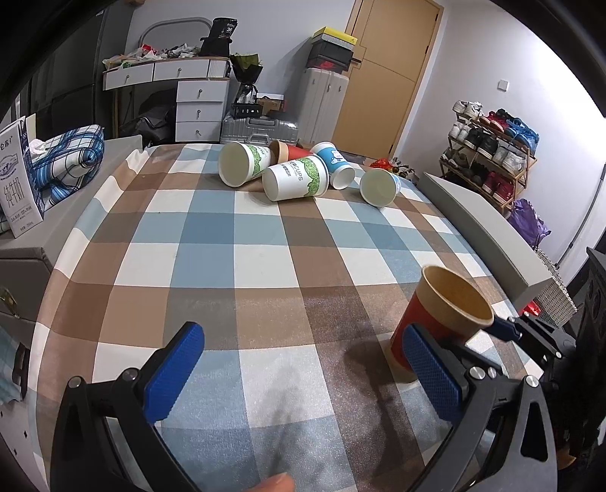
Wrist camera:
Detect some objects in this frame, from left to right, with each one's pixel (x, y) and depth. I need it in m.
- white drawer desk: [203, 83]; 1.099 m
- white green paper cup: [239, 163]; 0.322 m
- silver suitcase: [261, 131]; 1.240 m
- white green paper cup: [306, 176]; 0.321 m
- blue white paper cup: [342, 173]; 0.402 m
- white green paper cup: [379, 187]; 0.397 m
- shoe: [472, 110]; 1.027 m
- shoe: [475, 137]; 1.043 m
- shoe: [492, 182]; 1.035 m

